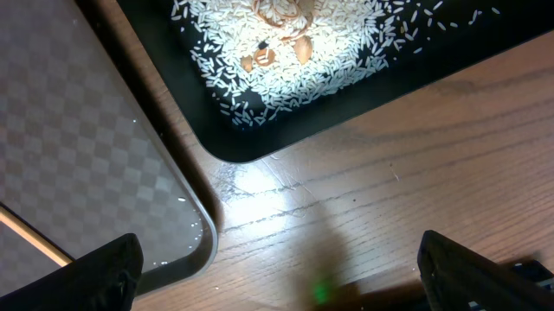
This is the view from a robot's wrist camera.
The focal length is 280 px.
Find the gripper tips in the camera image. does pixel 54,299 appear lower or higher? lower
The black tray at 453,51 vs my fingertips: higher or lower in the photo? higher
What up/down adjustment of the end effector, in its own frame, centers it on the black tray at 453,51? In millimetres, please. up 57 mm
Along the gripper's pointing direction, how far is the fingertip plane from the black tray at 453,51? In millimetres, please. 118 mm
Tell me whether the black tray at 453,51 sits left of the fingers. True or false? false
